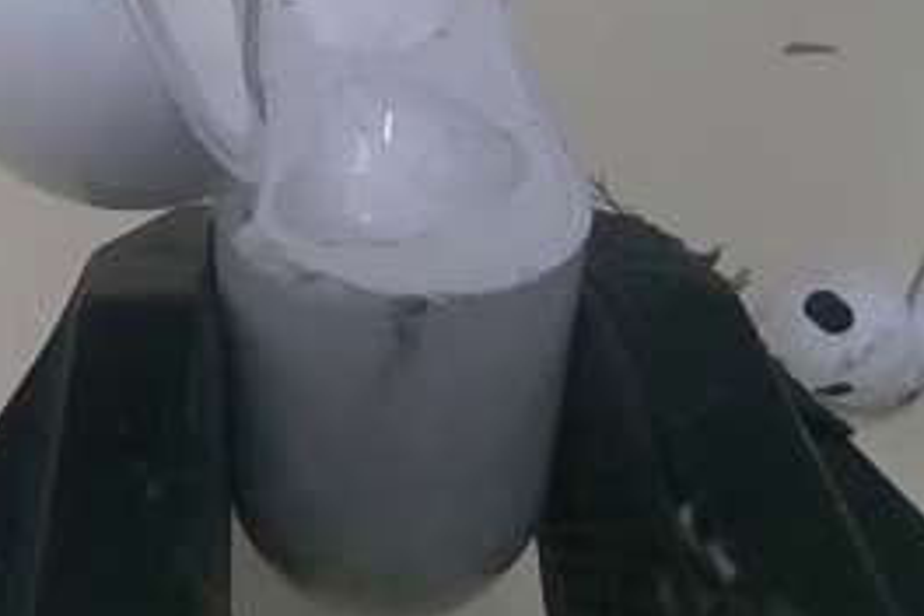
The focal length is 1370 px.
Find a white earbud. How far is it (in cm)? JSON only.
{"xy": [862, 344], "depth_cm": 16.9}
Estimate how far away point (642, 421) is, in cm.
6.6
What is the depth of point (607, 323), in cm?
7.2
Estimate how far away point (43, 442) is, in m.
0.067
